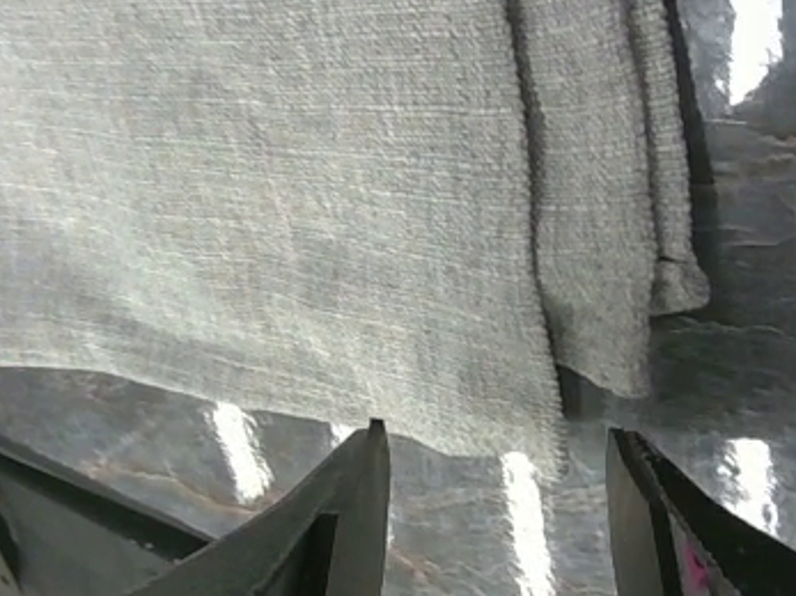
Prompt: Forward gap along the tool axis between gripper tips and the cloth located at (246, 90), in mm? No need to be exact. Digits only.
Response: 61

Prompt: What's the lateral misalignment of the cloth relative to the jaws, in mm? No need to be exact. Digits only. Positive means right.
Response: -47

